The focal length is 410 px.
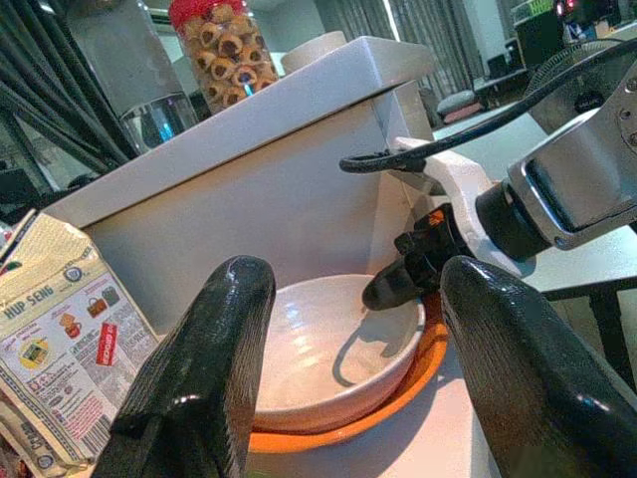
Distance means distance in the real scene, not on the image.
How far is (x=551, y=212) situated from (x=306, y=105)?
0.18 metres

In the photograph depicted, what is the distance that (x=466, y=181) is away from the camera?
9.45 inches

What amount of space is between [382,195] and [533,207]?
14.1 cm

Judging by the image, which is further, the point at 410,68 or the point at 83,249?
the point at 83,249

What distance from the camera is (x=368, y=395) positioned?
0.752 feet

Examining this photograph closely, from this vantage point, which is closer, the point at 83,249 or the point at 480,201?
the point at 480,201

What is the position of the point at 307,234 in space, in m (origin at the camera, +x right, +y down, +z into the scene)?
(-0.015, -0.004, 0.380)

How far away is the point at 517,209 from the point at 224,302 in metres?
0.20

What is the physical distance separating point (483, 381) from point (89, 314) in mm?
432

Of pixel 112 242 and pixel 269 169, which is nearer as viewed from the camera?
pixel 269 169

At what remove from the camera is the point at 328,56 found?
28.0 centimetres

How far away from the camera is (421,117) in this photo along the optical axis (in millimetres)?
367

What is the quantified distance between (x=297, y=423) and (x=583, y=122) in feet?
0.71

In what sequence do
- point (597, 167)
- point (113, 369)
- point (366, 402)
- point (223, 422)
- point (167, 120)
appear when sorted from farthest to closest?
point (167, 120) > point (113, 369) > point (366, 402) > point (597, 167) > point (223, 422)

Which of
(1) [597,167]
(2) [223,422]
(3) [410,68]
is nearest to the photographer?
(2) [223,422]

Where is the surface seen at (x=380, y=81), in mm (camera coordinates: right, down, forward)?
(39, -107, 276)

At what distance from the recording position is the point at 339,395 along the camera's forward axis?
22.3 centimetres

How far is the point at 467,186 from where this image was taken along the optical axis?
238 mm

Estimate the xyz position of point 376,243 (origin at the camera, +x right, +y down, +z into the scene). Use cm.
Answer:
(4.8, 0.4, 36.2)

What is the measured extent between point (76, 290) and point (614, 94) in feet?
1.50

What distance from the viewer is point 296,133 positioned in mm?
338

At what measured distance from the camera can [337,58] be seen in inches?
10.97

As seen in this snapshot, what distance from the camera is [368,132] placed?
321 mm
